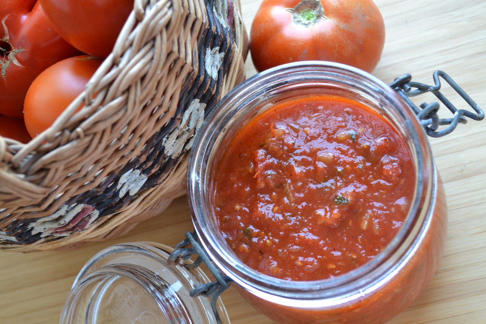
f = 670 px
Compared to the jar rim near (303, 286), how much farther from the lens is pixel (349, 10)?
7 centimeters, approximately.

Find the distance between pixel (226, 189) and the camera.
34 centimeters, roughly.

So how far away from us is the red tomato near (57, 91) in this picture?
The red tomato near (57, 91) sits about 30 centimeters away.

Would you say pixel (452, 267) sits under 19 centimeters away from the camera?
no

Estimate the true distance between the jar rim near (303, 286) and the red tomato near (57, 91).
Roughly 14 centimeters in a straight line.

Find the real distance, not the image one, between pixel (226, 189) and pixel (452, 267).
Close to 13 centimeters.

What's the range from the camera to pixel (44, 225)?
It's roughly 31 centimeters from the lens.

